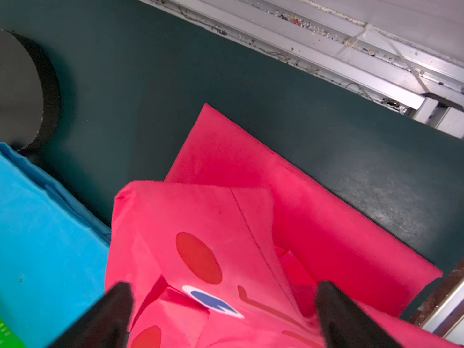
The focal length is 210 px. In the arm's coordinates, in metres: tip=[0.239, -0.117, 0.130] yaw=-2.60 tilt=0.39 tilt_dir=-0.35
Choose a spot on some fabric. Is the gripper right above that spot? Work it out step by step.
Fabric: at (38, 248)
Spot straight below the gripper: (249, 210)
Error right in the picture ≈ -0.247 m
Error up in the picture ≈ -0.058 m
Picture right, in the arm's axes = (cos(yaw), sin(yaw)) = (cos(-2.60), sin(-2.60)) = (-0.857, -0.516)
Picture up, in the arm's axes = (-sin(yaw), cos(yaw)) = (0.516, -0.857)
Move = error right × picture right + error up × picture up = -0.247 × (-0.857, -0.516) + (-0.058) × (0.516, -0.857) = (0.182, 0.177) m
New position = tip + move = (0.239, -0.117) + (0.182, 0.177) = (0.421, 0.060) m
Distance to move = √(0.182² + 0.177²) = 0.254 m
Lined up (within 0.02 m)? 0.254 ≥ 0.02, so no
